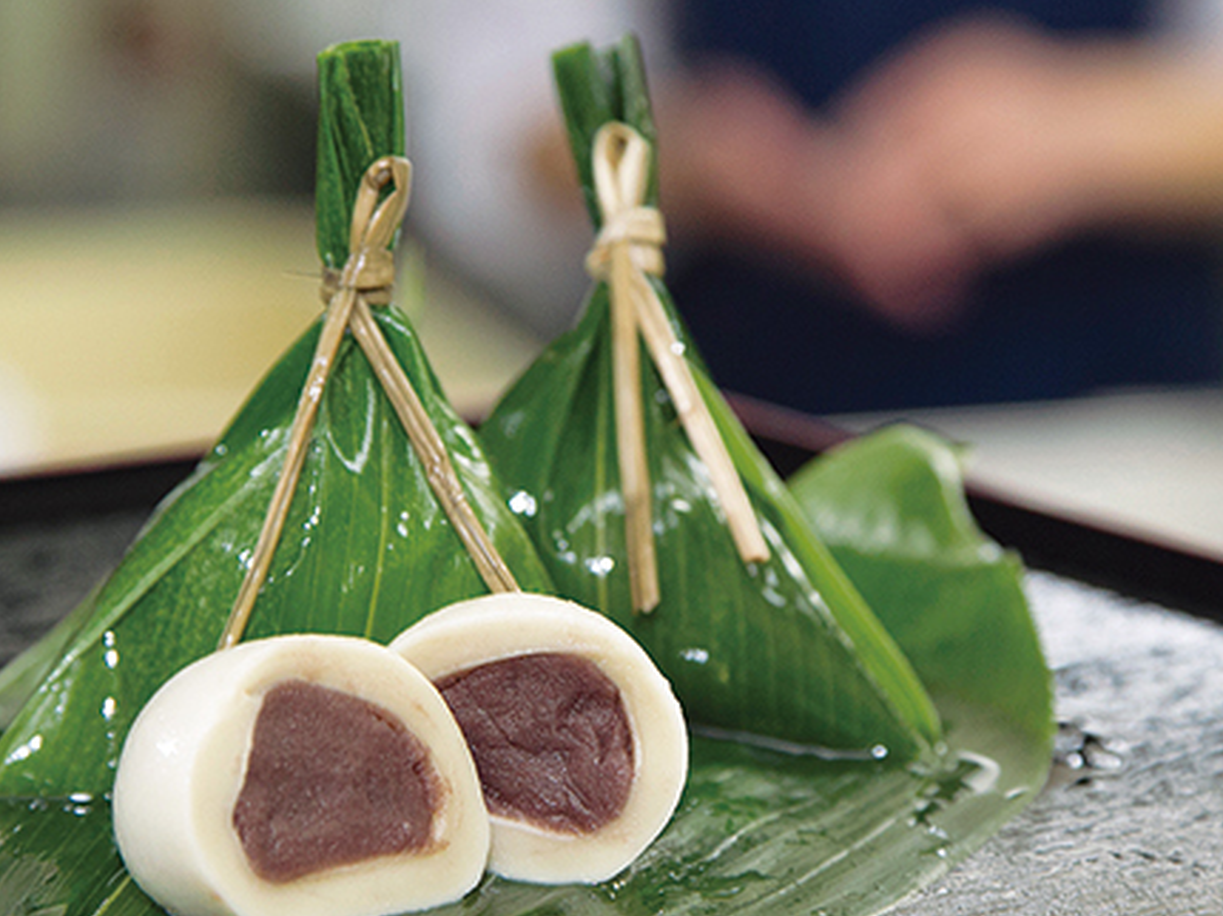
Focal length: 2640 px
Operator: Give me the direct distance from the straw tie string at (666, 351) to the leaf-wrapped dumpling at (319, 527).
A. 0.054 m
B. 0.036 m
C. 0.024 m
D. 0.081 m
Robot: A
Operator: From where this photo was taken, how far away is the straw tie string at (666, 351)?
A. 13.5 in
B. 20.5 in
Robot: A
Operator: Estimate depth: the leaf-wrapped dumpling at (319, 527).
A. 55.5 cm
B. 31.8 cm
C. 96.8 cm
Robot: B
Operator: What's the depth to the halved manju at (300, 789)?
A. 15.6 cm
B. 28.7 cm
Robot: B
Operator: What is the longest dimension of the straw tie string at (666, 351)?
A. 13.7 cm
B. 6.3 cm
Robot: B
